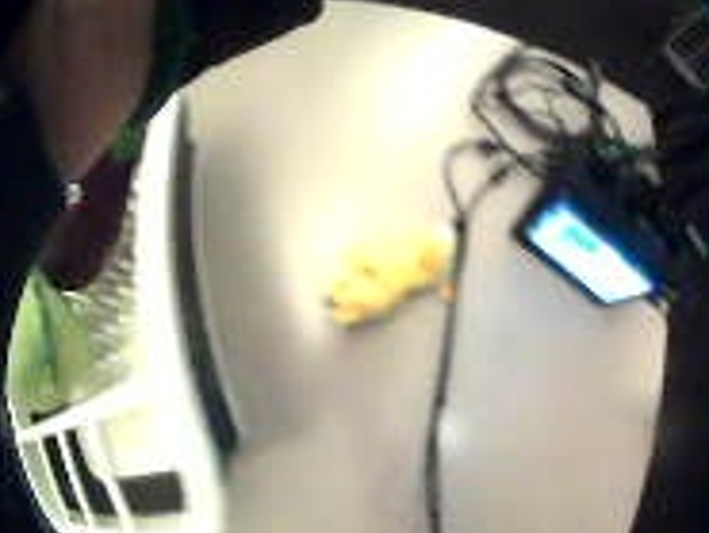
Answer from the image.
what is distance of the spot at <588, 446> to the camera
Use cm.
18.1 centimetres.

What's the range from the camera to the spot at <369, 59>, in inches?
12.8 inches.

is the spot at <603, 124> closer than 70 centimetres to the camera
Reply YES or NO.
YES.

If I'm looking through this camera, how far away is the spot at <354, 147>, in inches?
11.2 inches.

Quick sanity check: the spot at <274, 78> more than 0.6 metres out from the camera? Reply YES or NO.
NO.

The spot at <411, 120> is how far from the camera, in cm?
29.1 centimetres.

